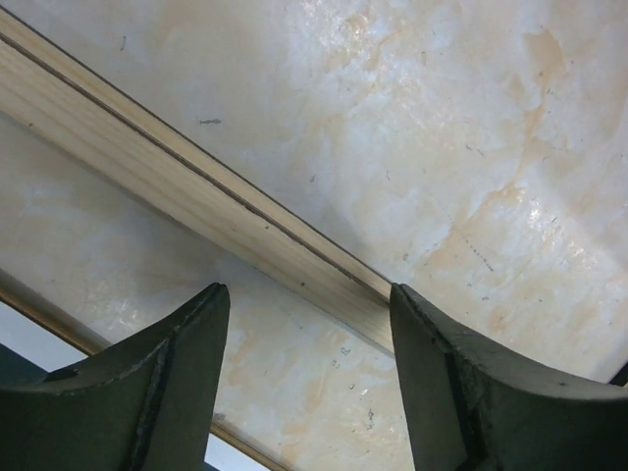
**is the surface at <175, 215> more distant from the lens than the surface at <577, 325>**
no

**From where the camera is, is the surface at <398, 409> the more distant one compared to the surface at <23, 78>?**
yes

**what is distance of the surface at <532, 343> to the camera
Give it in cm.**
The surface at <532, 343> sits about 20.7cm away.

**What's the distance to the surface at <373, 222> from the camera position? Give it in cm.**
About 16.5cm from the camera.

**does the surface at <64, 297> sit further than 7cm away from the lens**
yes

